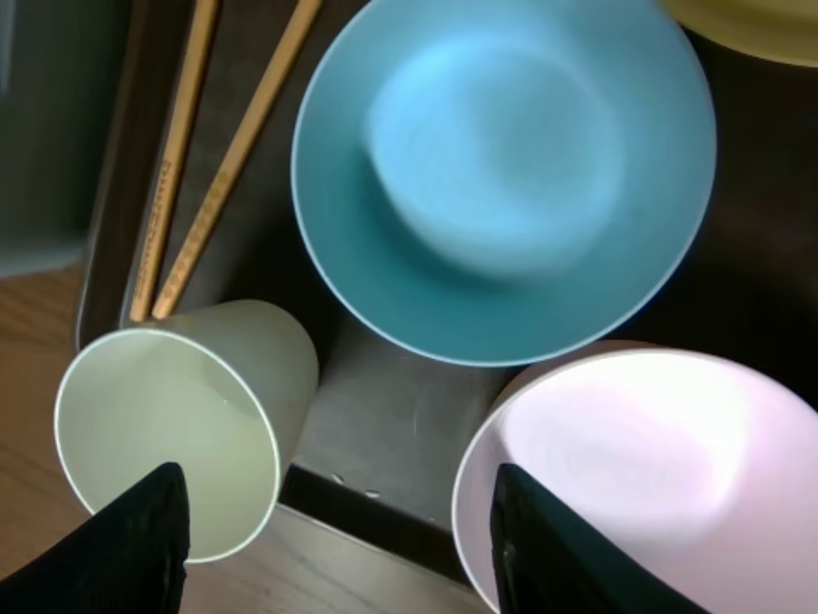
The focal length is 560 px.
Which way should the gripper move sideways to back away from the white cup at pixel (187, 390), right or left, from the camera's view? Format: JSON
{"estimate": "right"}
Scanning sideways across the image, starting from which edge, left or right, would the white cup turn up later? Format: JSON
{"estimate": "right"}
